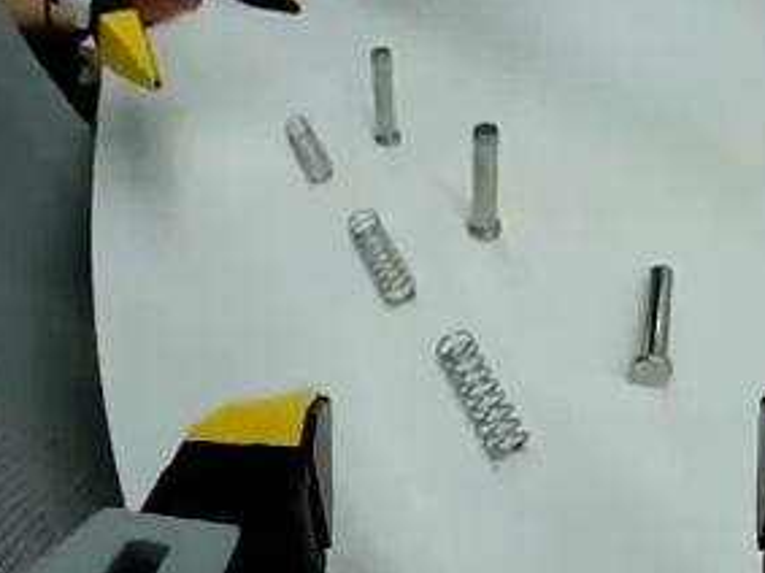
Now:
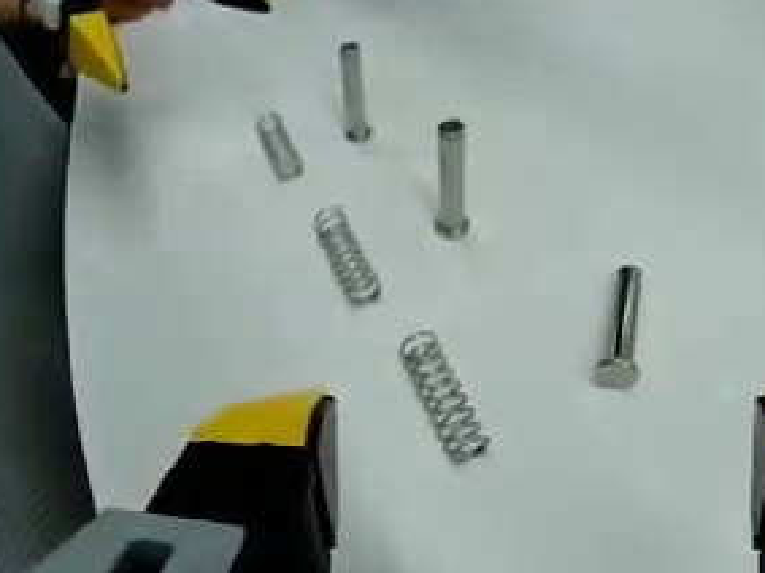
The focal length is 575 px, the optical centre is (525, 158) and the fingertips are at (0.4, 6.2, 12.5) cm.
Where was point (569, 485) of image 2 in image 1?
[603, 481]
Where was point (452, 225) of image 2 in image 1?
[485, 227]
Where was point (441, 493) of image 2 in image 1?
[476, 491]
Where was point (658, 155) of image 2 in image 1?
[684, 159]
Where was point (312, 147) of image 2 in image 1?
[342, 150]
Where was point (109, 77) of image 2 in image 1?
[141, 75]
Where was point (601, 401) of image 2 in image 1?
[635, 399]
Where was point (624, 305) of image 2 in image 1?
[657, 304]
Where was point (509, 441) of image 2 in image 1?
[546, 438]
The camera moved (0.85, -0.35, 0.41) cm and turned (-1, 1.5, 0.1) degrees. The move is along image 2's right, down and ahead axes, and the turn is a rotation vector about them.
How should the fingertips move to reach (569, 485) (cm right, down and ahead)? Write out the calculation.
Same point in image 1: (603, 481)
Lens distortion: too large to triangulate
Estimated depth ~ 17.3 cm
Right of the camera ~ 1.5 cm
Down from the camera ~ 11.1 cm
From the fingertips = (right, down, depth) - fingertips = (1.5, 11.1, 17.3) - (0.4, 6.2, 12.5) = (1.1, 4.9, 4.8) cm
Between the fingers? no
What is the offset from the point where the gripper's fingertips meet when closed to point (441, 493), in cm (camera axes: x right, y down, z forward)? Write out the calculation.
Same point in image 1: (476, 491)
Lens distortion: too large to triangulate
Estimated depth ~ 16.8 cm
Right of the camera ~ -2.8 cm
Down from the camera ~ 11.2 cm
From the fingertips = (right, down, depth) - fingertips = (-2.8, 11.2, 16.8) - (0.4, 6.2, 12.5) = (-3.2, 5.0, 4.3) cm
Between the fingers? no
